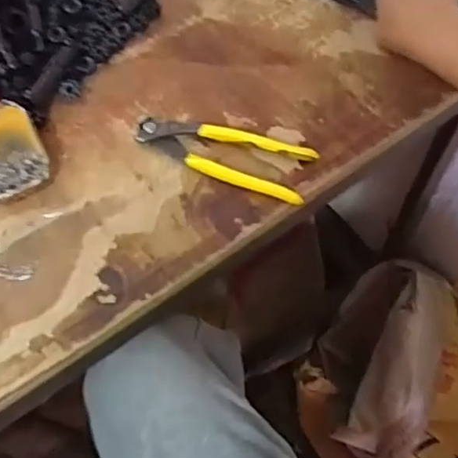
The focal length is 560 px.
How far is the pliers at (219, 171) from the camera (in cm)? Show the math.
Edges: (135, 139), (298, 193)
Real size across the line of sight ≈ 15.5 cm
Size in the image = √((298 − 135)² + (193 − 139)²) = 172 px
Depth = focal length × real size ÷ size in the image = 560 × 15.5 ÷ 172 = 50.5 cm
